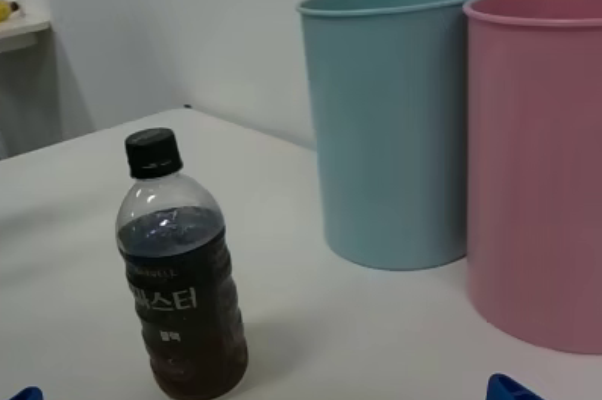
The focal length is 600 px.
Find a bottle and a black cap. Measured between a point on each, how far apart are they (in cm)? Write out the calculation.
Bottle: at (176, 253), depth ≈ 35.3 cm
Black cap: at (150, 153), depth ≈ 34.2 cm
Offset across the image ≈ 5.9 cm
Depth offset = 35.3 - 34.2 = 1.1 cm
Straight-line distance = sqrt(offset across the image^2 + depth offset^2) = sqrt(5.9^2 + 1.1^2) = 6.0 cm
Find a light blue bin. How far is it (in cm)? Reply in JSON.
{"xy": [388, 90], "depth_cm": 44.8}
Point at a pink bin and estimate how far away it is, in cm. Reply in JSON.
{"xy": [549, 112], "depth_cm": 34.1}
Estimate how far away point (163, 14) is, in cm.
105.4
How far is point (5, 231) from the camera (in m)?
0.70
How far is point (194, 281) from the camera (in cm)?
36.4
